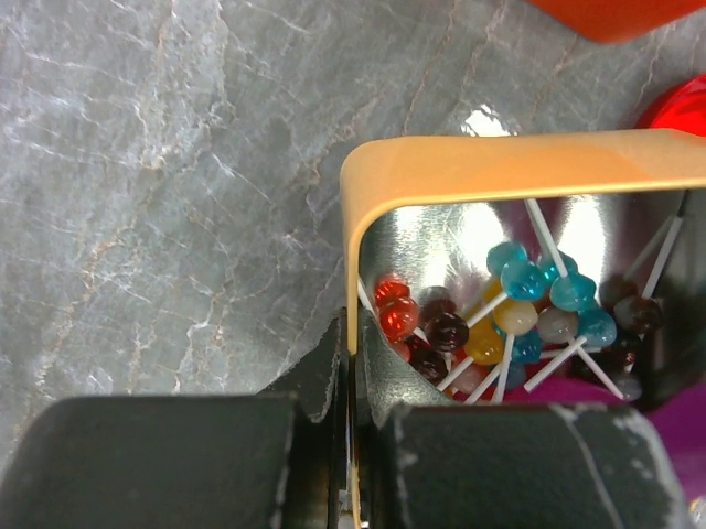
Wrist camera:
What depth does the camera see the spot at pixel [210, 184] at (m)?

0.18m.

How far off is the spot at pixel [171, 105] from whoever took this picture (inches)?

7in.

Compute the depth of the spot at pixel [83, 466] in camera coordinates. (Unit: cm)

3cm.

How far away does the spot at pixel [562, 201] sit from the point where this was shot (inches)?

6in.

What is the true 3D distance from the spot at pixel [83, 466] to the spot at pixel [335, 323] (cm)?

10cm.

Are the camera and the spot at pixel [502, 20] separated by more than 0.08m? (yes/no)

Yes.

